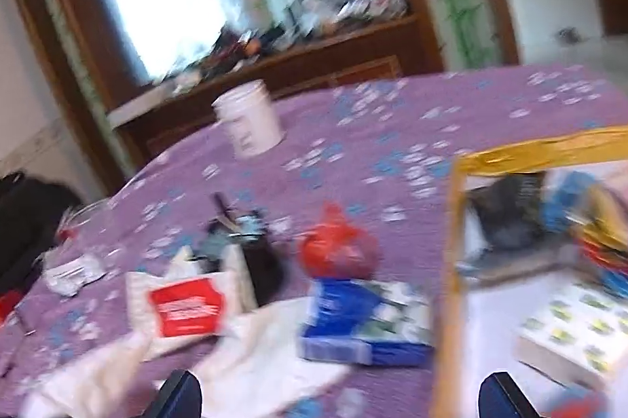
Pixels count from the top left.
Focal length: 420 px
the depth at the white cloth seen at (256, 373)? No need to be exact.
26 cm
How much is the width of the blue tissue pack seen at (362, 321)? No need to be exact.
7 cm
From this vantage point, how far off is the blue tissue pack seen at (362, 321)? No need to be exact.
23 cm
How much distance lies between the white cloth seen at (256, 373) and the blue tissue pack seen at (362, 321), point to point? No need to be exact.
8 cm
